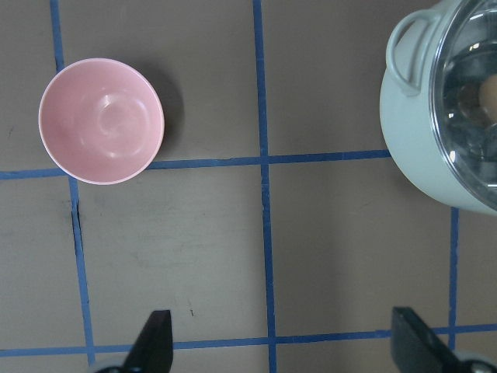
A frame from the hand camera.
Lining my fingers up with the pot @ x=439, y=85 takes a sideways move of 149 mm right.
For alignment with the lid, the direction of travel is right.
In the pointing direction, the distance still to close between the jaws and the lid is 254 mm.
